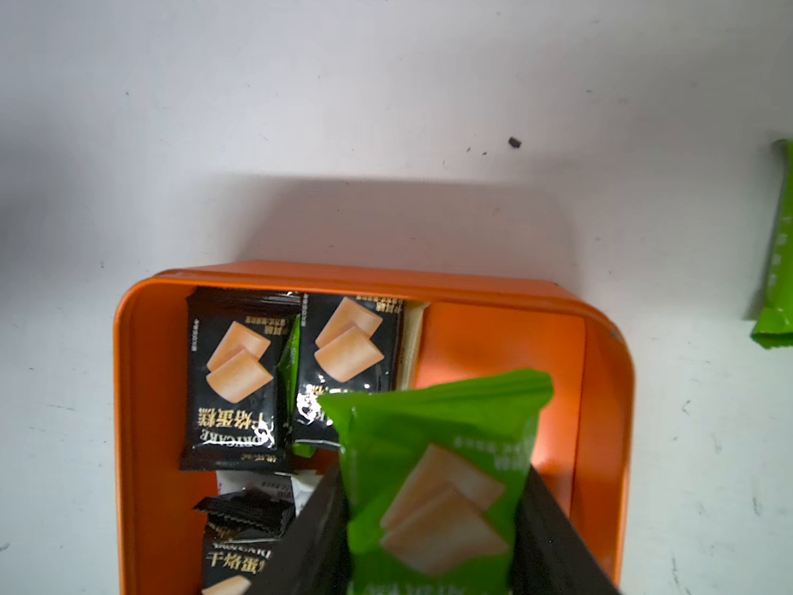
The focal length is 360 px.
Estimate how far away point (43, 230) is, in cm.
19.7
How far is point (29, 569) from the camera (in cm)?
21.7
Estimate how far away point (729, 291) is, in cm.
15.8
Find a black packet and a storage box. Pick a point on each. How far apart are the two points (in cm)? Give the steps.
Black packet: at (233, 432), depth ~ 15.8 cm
Storage box: at (499, 324), depth ~ 17.0 cm
Difference across the image ~ 12.6 cm
Depth difference = 17.0 - 15.8 = 1.2 cm
Total distance = sqrt(difference across the image**2 + depth difference**2) = sqrt(12.6**2 + 1.2**2) = 12.7 cm
